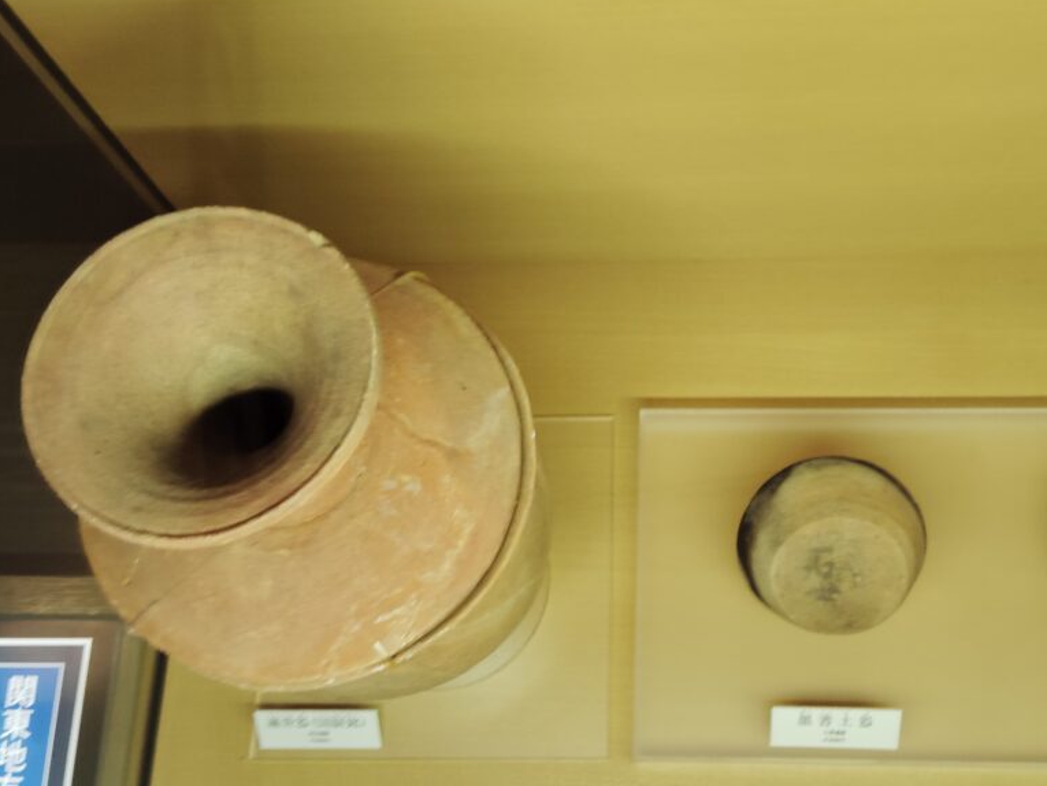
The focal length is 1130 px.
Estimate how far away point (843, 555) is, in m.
0.812
